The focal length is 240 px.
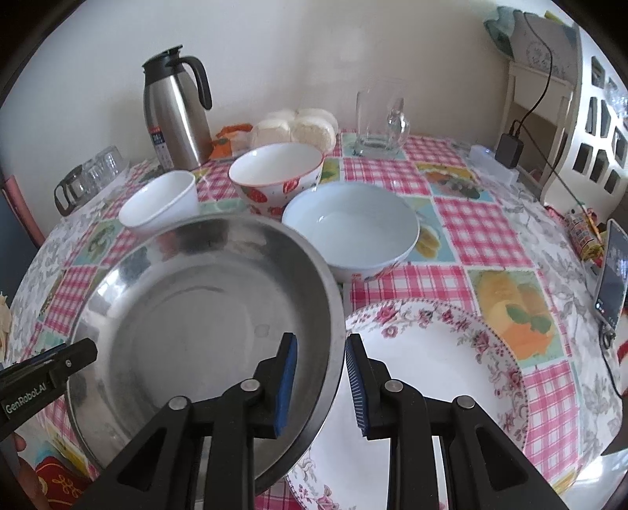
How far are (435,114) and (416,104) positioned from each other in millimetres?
59

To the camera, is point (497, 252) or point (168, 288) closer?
point (168, 288)

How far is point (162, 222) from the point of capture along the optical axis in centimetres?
22.3

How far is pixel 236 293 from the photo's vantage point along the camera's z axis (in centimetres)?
18.7

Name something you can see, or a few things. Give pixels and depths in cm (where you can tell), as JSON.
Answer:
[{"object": "floral plate", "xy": [432, 373], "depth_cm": 15.8}, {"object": "phone", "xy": [610, 275]}, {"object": "white square bowl", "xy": [161, 200], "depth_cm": 28.5}, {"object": "glass mug", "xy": [377, 122]}, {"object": "strawberry bowl", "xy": [275, 177]}, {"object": "wide steel plate", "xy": [204, 314], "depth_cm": 17.8}]

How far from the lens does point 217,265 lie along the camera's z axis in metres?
0.205

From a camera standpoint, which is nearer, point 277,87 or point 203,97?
point 203,97

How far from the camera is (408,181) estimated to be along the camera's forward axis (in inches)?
12.69

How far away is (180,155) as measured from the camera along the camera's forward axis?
0.378 m

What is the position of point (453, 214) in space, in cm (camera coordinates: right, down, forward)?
(17.8, -8.2, 27.5)

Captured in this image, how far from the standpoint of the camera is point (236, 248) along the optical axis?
204 millimetres

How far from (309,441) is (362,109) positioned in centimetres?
43.6

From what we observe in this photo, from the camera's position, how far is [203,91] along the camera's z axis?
295 mm

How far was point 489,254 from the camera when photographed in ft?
0.765

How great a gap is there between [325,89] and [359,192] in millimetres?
419

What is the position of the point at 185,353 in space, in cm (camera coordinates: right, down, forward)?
(-10.2, 5.9, 15.7)

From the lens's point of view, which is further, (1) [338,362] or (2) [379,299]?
(2) [379,299]

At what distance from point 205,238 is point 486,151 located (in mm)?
549
